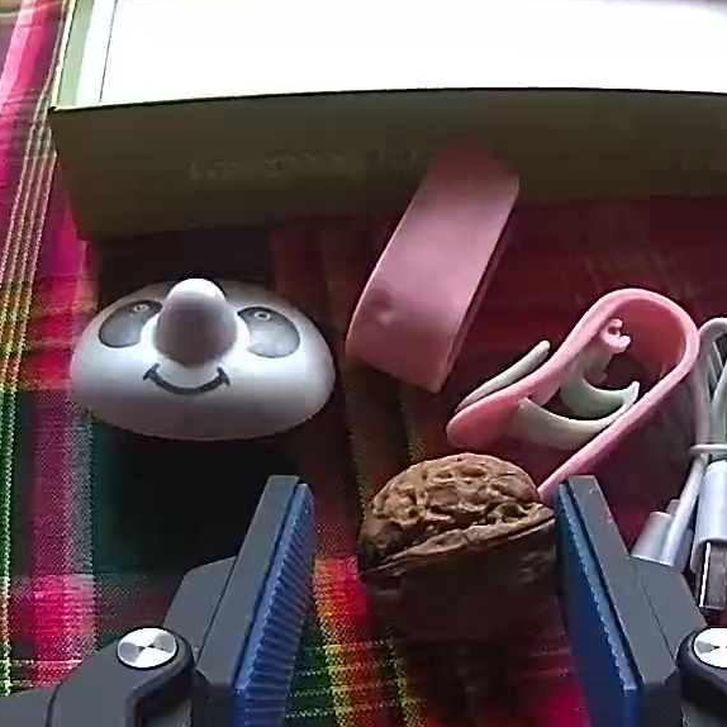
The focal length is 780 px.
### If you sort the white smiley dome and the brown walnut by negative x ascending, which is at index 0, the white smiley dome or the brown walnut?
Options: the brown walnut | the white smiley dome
the brown walnut

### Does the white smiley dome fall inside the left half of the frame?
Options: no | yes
yes

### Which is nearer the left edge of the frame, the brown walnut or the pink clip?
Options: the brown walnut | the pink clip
the brown walnut

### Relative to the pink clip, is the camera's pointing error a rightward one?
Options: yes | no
no

